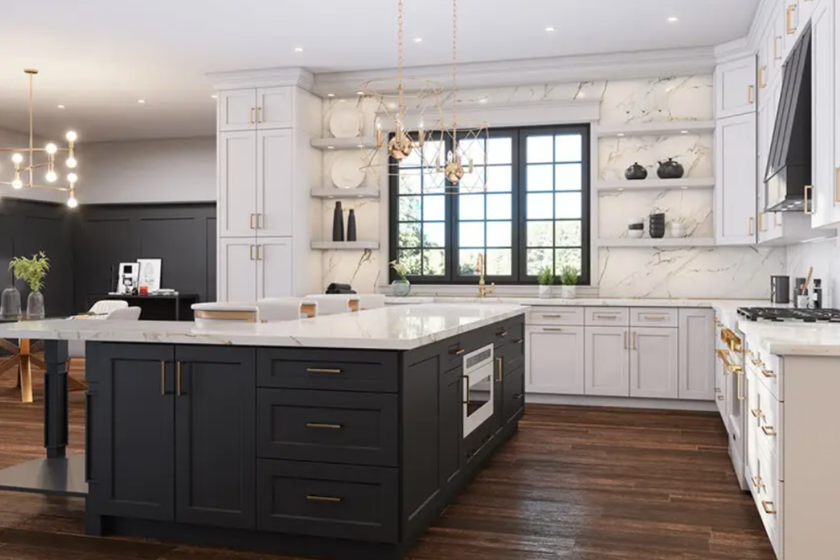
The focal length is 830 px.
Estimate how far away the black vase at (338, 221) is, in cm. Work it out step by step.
Edges: (338, 201), (338, 241)
Actual size ~ 37.4 cm
Size in the image = 241 - 201 = 40 px
Distance from the camera = focal length * actual size / size in the image = 830 * 37.4 / 40 = 776.0 cm
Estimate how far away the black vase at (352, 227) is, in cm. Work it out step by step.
Edges: (351, 208), (351, 241)
Actual size ~ 30.0 cm
Size in the image = 241 - 208 = 33 px
Distance from the camera = focal length * actual size / size in the image = 830 * 30.0 / 33 = 754.5 cm
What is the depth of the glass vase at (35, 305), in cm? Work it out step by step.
Edges: (35, 290), (35, 320)
Actual size ~ 24.8 cm
Size in the image = 320 - 290 = 30 px
Distance from the camera = focal length * actual size / size in the image = 830 * 24.8 / 30 = 686.1 cm
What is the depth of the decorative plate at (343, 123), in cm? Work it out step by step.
Edges: (328, 123), (361, 123)
Actual size ~ 30.1 cm
Size in the image = 361 - 328 = 33 px
Distance from the camera = focal length * actual size / size in the image = 830 * 30.1 / 33 = 757.1 cm
